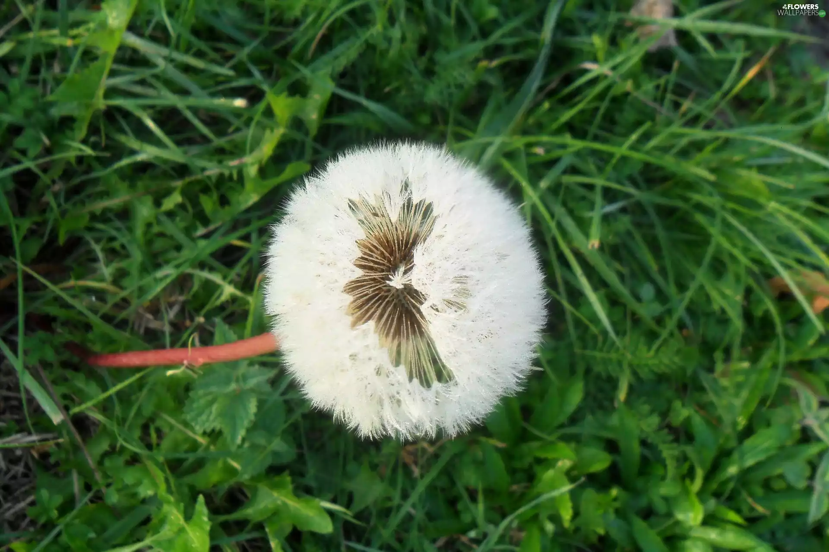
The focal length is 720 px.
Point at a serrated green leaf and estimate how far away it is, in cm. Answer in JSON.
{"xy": [284, 507], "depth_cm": 13.6}
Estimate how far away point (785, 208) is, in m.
0.146
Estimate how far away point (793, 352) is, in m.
0.158
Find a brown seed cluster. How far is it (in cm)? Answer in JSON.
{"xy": [394, 284], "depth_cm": 10.5}
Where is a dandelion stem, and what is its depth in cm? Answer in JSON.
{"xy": [188, 355], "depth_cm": 12.9}
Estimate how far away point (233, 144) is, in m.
0.147
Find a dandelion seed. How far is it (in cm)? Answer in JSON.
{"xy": [404, 293], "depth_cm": 11.0}
